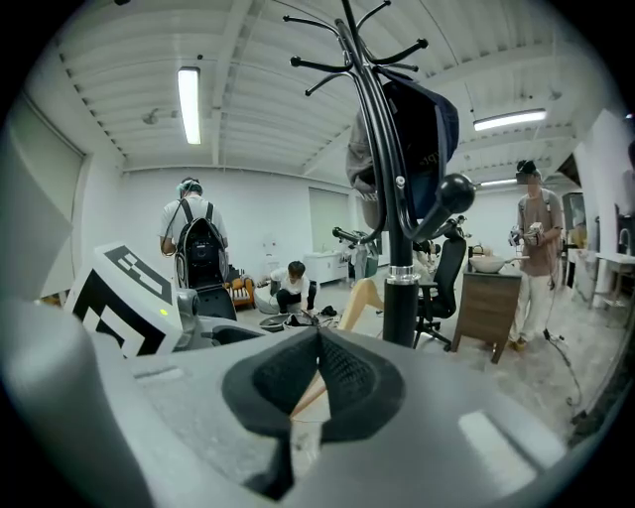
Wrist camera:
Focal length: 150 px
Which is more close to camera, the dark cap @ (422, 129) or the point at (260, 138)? The dark cap @ (422, 129).
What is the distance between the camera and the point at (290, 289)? Around 6.4 ft.
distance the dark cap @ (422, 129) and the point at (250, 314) Around 9.0 ft.
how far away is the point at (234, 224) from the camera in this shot Around 9.0 ft.
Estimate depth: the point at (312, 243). Around 11.9 ft.
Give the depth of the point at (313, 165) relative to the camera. Around 9.9 ft.
